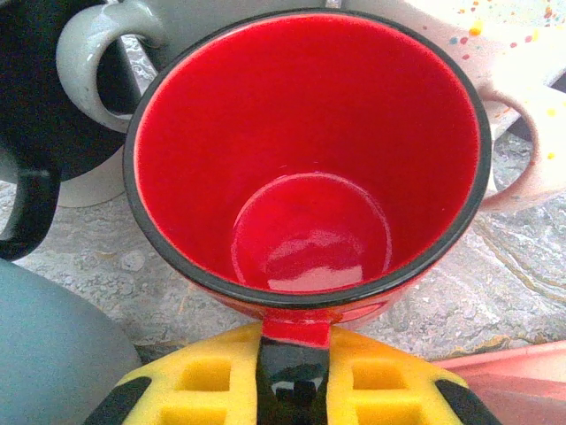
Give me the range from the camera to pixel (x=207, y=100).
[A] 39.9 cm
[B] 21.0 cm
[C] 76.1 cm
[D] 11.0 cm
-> D
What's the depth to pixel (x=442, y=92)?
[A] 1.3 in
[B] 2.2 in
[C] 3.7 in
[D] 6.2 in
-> C
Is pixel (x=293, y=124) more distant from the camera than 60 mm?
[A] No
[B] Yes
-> B
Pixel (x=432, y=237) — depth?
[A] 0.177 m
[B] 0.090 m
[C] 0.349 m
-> B
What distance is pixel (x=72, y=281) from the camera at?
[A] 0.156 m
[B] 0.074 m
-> A
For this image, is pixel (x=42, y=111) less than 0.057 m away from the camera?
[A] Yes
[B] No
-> B
